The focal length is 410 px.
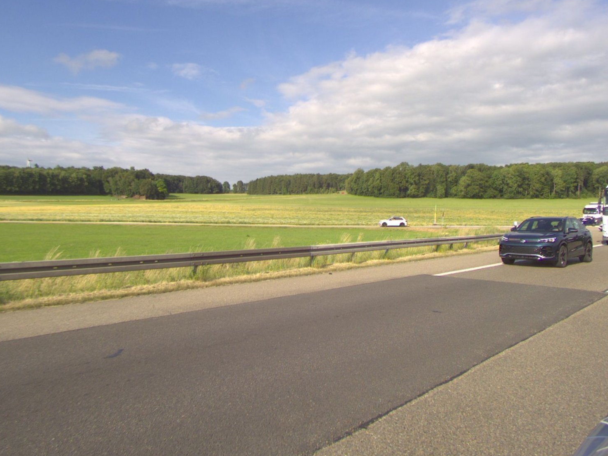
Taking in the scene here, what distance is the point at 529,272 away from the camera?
12.1m

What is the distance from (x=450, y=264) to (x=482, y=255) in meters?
4.28

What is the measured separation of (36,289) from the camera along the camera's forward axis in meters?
9.93

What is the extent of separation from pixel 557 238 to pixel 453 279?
5287 mm

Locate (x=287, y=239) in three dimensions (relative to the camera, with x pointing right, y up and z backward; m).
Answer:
(-1.96, -1.17, -45.79)

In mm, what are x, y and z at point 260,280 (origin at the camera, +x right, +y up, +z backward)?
(-1105, -1260, -10191)

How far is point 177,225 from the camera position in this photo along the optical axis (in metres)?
69.4

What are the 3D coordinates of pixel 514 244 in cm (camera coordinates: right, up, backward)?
(700, -52, -1406)

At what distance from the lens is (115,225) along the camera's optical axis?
230 ft

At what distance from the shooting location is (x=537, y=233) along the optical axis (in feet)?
44.7

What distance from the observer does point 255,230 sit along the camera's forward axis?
61.9 metres

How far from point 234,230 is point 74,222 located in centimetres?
3297

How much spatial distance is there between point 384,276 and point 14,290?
9.88 m

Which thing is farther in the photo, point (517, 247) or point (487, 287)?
point (517, 247)

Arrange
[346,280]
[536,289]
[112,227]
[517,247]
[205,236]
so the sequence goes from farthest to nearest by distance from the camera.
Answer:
[112,227], [205,236], [517,247], [346,280], [536,289]

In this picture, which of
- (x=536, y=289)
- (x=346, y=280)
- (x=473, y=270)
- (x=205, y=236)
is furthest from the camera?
(x=205, y=236)

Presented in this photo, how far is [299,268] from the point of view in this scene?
1168 centimetres

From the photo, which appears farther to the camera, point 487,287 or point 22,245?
point 22,245

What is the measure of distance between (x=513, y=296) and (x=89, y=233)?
55338 mm

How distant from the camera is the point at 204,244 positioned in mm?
38819

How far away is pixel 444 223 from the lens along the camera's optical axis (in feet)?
211

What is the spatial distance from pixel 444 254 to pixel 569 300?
9505mm

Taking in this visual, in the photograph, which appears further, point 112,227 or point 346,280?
point 112,227
